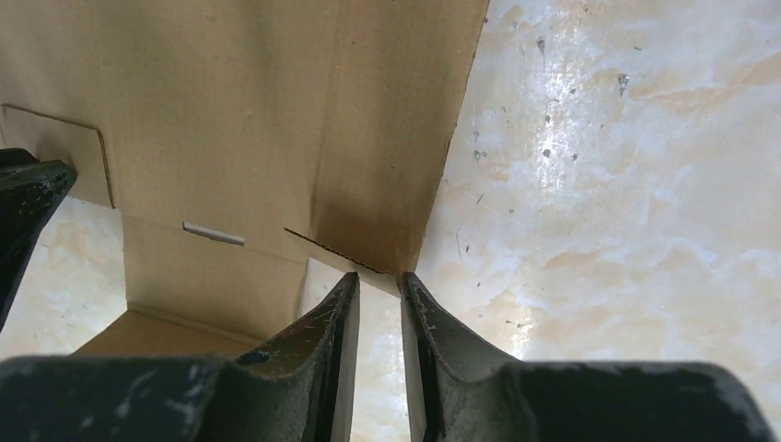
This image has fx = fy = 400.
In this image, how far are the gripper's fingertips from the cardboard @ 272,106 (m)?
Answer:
0.077
